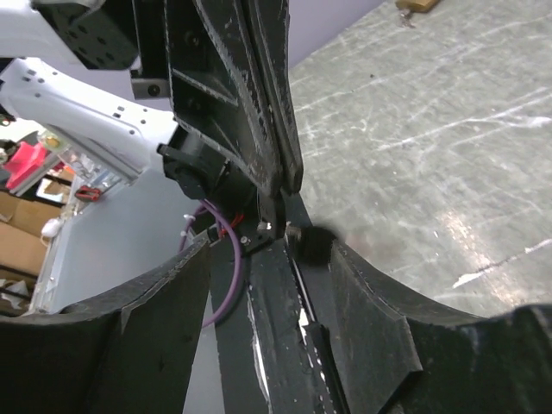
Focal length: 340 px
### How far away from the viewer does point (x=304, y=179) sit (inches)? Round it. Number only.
19

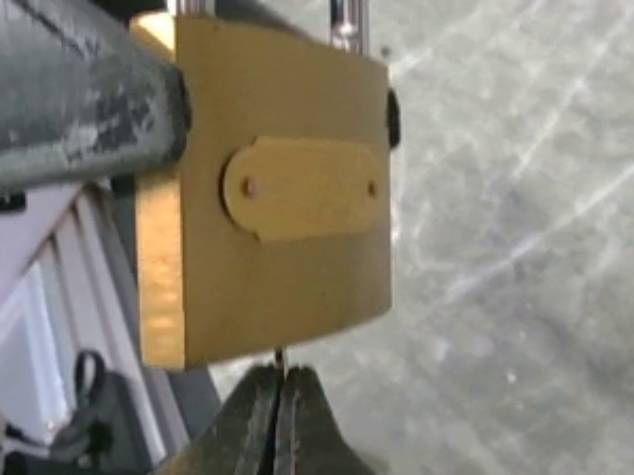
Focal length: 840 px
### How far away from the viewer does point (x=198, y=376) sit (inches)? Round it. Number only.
17

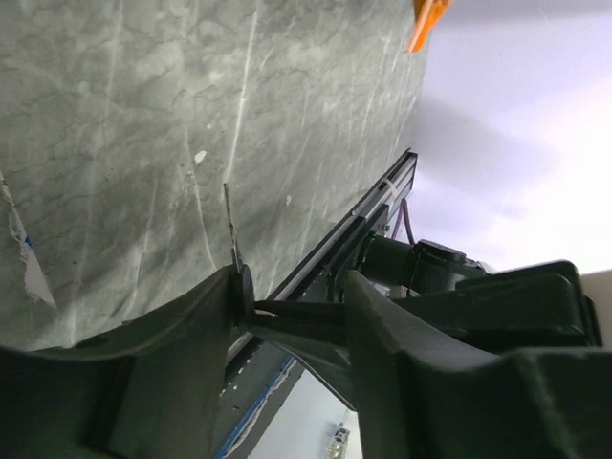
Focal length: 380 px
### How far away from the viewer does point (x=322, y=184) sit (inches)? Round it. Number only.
13

